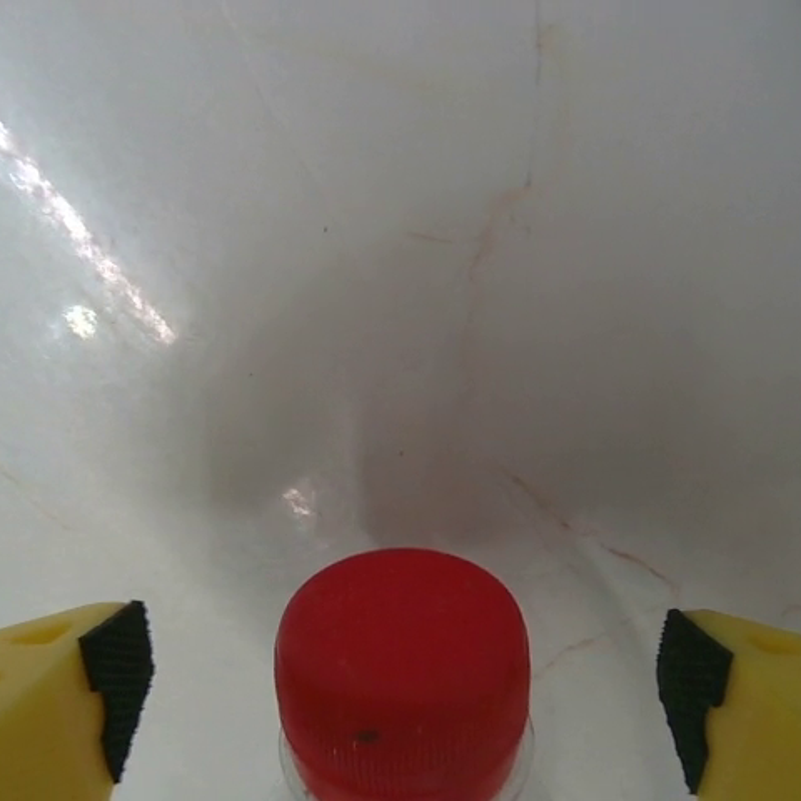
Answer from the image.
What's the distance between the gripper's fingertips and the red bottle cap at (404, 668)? 0.8cm
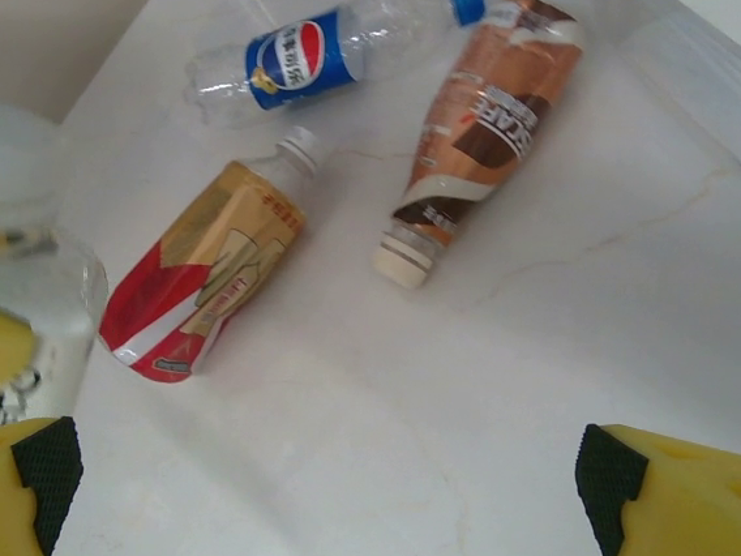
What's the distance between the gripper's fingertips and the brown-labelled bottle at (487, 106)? 21.8cm
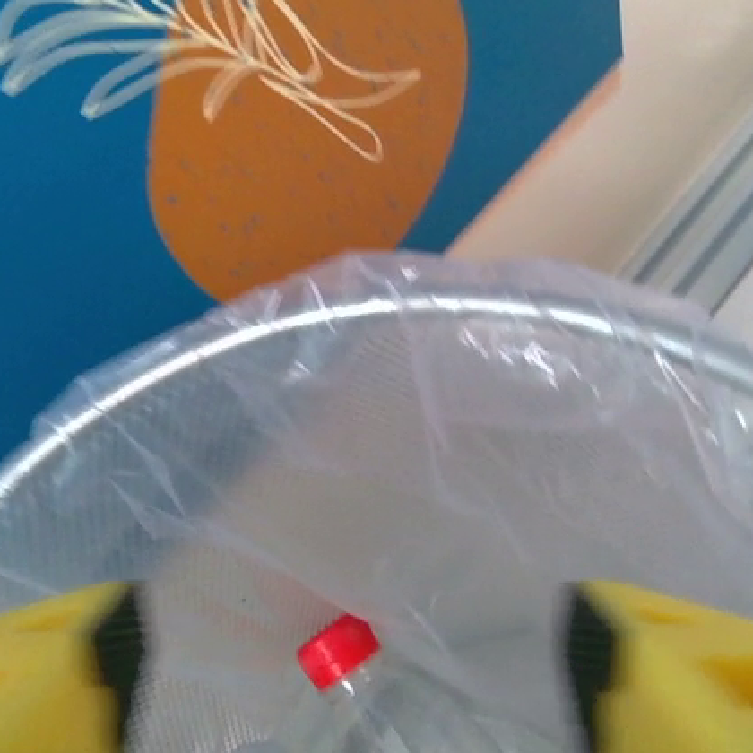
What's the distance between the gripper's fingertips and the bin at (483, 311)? 7.9cm
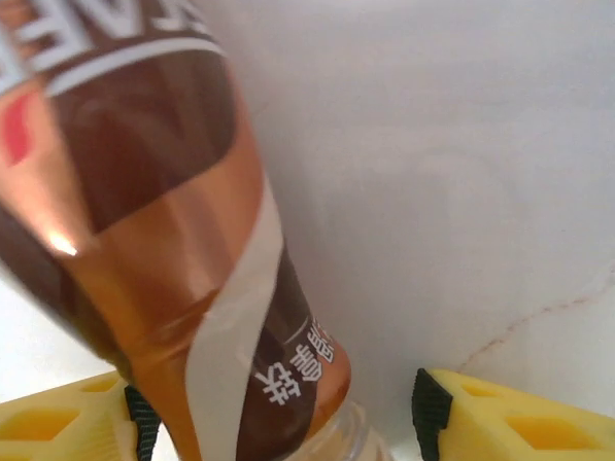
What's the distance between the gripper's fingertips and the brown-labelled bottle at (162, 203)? 5.7cm
